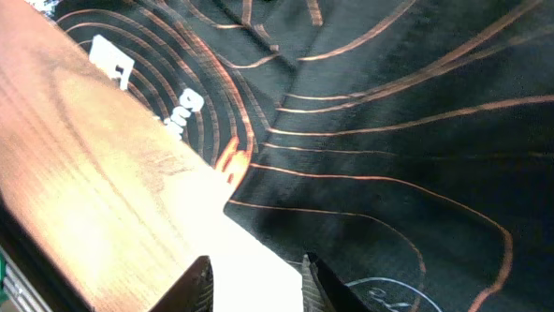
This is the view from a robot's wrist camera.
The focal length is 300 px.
<question>If the gripper were to line up with the jersey fabric at (373, 122), would it shift left or right?</question>
<answer>Right.</answer>
<question>by how far is the jersey fabric at (373, 122) above or below the gripper axis in the wrist cam image
Give it in cm.</question>
<answer>4.7 cm up.</answer>
<question>how far forward along the approach axis is the jersey fabric at (373, 122) relative to the finger tips
Give it in cm.</question>
<answer>Approximately 1.1 cm.</answer>
